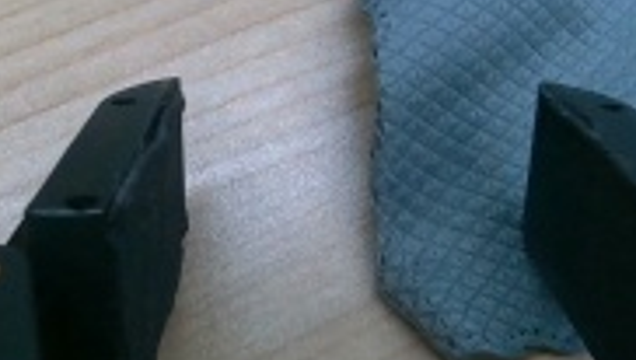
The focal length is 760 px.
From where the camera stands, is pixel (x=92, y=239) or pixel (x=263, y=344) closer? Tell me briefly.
Pixel (x=92, y=239), by the look of it.
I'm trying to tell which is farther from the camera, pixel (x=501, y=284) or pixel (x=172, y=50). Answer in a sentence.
I think pixel (x=172, y=50).
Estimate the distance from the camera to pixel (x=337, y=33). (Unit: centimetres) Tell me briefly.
Maybe 12.5 centimetres.
